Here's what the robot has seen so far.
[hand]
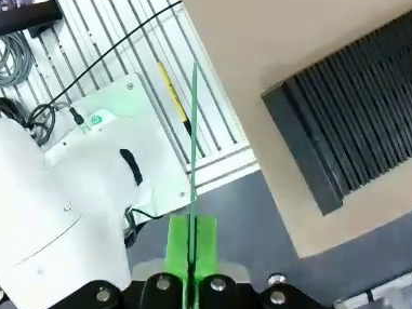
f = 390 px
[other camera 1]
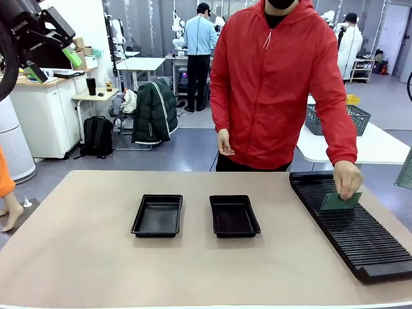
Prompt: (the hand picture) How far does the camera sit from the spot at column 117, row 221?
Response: About 41.8 centimetres.

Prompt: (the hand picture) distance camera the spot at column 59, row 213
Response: About 31.9 centimetres.

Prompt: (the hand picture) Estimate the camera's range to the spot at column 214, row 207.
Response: About 148.9 centimetres.

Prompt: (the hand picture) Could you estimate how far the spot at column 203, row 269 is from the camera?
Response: About 11.9 centimetres.

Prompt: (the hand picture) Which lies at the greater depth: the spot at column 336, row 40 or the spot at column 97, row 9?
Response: The spot at column 97, row 9.

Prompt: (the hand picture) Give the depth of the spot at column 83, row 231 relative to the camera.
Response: About 33.7 centimetres.

